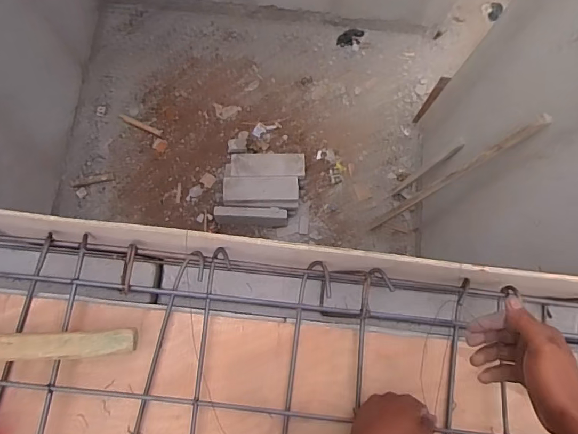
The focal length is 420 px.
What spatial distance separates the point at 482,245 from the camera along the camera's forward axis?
8.507 feet

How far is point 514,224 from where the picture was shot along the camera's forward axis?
2345 mm

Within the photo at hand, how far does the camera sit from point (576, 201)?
6.379 feet

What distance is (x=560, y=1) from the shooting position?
2221mm

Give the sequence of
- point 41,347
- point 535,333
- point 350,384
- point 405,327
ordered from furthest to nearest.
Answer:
point 405,327 → point 350,384 → point 41,347 → point 535,333

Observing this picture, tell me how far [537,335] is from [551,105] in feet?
7.13

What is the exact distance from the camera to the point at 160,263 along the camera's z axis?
0.71 meters

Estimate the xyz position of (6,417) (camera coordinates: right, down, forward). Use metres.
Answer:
(-0.398, 0.283, 0.562)

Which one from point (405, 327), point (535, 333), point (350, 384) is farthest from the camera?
point (405, 327)

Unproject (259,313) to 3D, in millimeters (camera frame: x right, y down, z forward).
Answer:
(-46, 147, 634)

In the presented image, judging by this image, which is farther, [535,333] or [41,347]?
[41,347]

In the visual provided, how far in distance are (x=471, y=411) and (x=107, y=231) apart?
1.893 feet

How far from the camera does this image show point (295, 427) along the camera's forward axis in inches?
22.54

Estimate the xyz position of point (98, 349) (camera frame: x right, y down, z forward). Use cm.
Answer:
(-25.7, 17.8, 54.7)

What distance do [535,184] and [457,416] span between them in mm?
1970

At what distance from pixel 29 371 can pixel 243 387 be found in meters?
0.31

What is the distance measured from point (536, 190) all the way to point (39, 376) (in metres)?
2.31

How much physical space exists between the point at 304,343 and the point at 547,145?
6.807ft

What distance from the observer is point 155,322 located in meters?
0.61

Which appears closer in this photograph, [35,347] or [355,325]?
[35,347]

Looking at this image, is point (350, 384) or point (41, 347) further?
point (350, 384)

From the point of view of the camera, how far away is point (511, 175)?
2423 millimetres

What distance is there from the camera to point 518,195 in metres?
2.35
